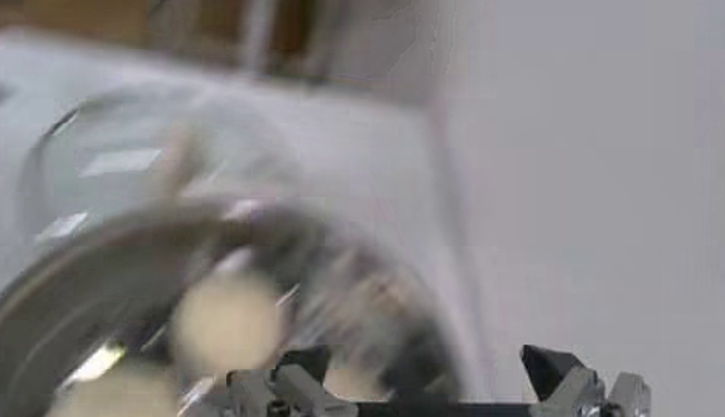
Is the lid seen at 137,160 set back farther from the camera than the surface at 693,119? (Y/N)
Y.

